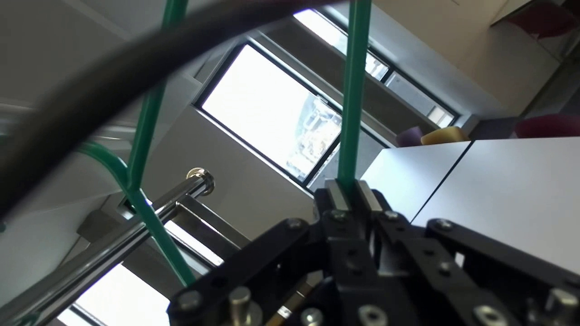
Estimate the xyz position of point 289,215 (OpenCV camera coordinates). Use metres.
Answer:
(0.050, 0.604, 3.545)

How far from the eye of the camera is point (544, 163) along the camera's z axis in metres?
1.146

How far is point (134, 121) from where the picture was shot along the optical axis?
198.2 cm

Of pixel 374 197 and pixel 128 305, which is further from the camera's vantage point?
pixel 128 305

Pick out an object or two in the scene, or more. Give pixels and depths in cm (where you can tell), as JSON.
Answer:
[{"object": "shiny metal rail", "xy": [188, 190], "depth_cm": 34.7}, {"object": "green hanger", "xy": [354, 90]}]

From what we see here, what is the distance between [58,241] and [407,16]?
163.26 inches

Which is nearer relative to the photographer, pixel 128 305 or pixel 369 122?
pixel 369 122

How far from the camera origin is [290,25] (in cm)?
331.0

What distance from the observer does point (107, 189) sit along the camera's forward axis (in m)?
2.319

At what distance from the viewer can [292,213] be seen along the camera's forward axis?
354.6 centimetres

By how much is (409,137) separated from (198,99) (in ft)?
7.818

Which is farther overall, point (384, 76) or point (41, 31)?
point (384, 76)

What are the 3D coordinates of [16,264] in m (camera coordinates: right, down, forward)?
(-2.398, 0.908, 2.769)

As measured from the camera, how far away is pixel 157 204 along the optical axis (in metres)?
0.303

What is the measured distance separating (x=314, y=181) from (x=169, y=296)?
2.099m

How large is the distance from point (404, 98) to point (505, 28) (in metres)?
1.160

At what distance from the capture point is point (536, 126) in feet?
4.304

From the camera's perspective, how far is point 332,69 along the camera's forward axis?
3.318 meters
